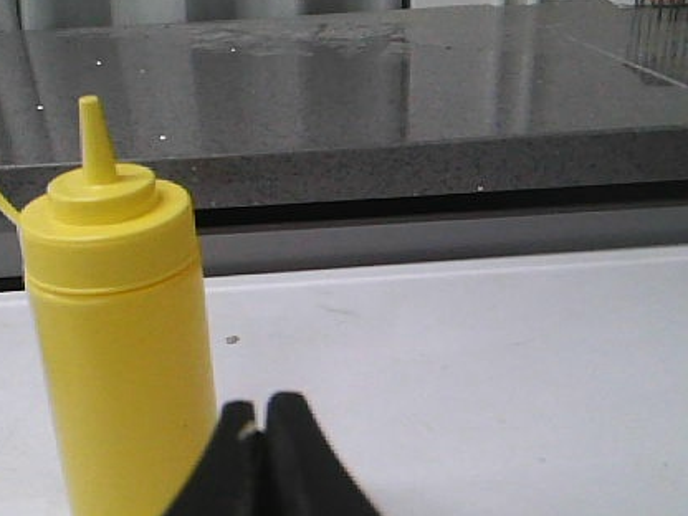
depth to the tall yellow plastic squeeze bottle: 26.8 cm
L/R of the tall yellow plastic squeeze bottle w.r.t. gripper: left
